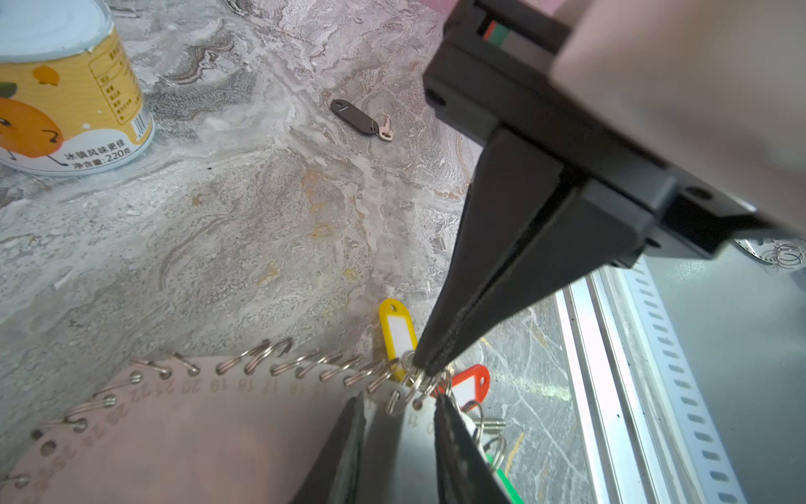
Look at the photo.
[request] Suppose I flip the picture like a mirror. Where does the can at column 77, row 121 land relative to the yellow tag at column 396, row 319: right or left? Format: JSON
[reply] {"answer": "right"}
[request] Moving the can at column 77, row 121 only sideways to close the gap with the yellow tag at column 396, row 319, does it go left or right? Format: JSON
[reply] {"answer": "right"}
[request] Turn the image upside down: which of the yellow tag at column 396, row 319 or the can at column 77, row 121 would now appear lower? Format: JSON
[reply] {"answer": "the can"}
